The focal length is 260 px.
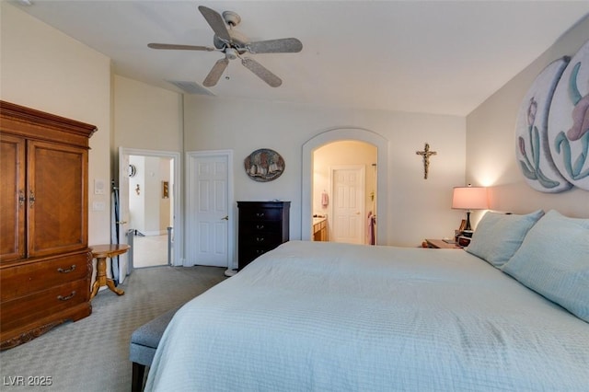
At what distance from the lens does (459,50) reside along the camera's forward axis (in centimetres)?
226

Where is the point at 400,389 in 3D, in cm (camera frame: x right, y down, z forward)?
(37, 67, 91)

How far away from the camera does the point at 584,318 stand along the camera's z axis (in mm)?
1077

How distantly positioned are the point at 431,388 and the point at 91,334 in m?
2.73

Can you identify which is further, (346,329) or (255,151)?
(255,151)

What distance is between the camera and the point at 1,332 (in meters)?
2.01

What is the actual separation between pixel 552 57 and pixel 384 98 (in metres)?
1.65

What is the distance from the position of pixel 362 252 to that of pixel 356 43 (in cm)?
186

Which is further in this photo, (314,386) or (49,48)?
(49,48)

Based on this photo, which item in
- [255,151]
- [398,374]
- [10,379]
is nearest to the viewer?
[398,374]

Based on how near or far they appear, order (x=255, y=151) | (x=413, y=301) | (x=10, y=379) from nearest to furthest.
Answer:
1. (x=413, y=301)
2. (x=10, y=379)
3. (x=255, y=151)

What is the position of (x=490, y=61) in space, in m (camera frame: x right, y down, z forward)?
(1.76, -1.22, 2.37)

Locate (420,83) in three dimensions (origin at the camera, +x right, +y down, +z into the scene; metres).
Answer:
(1.40, -1.26, 2.94)

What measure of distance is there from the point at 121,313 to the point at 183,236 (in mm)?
1992

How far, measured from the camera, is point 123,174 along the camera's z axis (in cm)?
388

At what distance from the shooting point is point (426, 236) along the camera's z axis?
381 cm

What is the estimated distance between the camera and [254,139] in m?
4.36

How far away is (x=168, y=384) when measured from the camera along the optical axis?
1.04 m

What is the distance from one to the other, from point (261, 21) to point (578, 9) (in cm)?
221

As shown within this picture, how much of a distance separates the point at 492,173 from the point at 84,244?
14.4 feet

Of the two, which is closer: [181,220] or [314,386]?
[314,386]

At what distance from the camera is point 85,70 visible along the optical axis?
309 cm

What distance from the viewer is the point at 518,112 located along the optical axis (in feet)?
7.86
